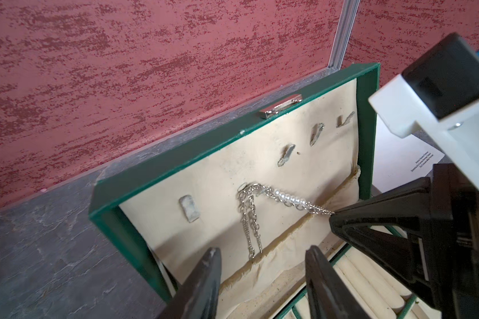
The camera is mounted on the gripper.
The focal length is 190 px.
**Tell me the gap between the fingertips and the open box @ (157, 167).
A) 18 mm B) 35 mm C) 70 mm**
C)

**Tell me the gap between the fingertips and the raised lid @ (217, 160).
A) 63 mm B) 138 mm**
A)

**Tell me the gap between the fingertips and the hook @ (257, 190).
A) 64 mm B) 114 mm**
A)

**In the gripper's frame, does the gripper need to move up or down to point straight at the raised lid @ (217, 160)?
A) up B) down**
A)

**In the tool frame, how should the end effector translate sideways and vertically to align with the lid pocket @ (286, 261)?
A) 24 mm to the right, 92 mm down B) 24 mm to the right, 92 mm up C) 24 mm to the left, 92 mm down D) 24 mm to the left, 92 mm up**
A)

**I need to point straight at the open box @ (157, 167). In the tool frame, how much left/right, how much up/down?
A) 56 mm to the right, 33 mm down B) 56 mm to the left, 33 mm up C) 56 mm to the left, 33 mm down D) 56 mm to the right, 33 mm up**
B)

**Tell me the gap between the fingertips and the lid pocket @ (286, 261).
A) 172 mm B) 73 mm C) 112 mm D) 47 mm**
C)

